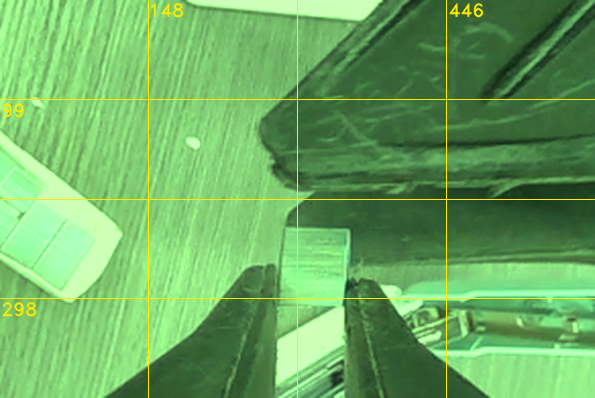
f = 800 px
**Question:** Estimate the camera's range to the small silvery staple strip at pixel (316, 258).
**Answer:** Maybe 15 cm.

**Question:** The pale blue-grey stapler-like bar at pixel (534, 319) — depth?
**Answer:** It's about 33 cm away.

